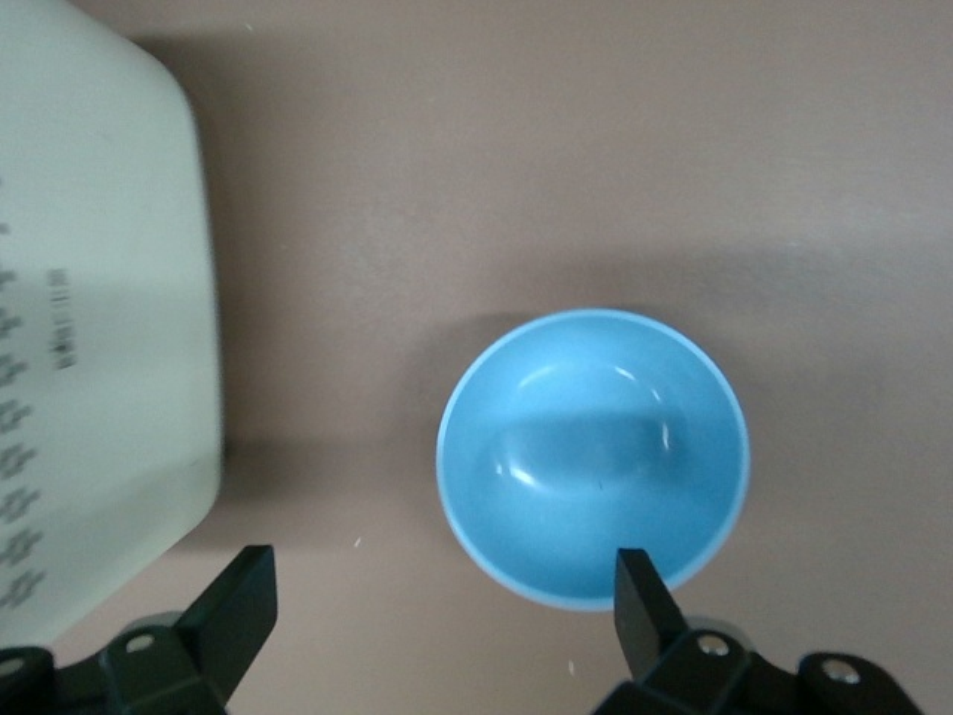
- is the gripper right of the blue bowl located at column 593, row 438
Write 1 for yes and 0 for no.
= 0
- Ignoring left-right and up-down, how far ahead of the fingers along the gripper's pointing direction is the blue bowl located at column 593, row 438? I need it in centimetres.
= 13.0
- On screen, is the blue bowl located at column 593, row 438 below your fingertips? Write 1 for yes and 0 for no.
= 0
